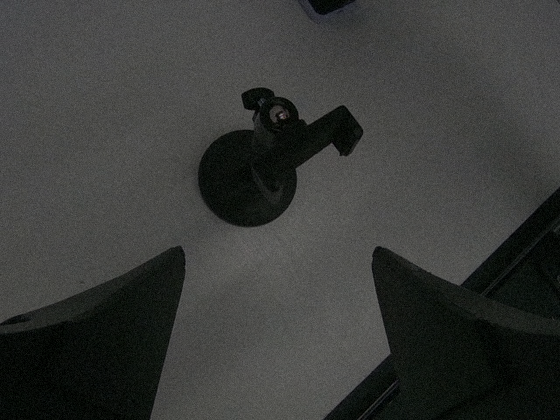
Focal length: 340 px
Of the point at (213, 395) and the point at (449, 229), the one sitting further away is the point at (449, 229).
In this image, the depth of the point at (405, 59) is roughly 472mm.
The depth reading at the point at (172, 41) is 405mm.
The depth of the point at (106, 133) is 372mm.
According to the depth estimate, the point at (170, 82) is 396mm from the camera.
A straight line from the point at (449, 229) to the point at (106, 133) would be 430mm long.
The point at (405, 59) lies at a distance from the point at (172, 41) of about 309mm.
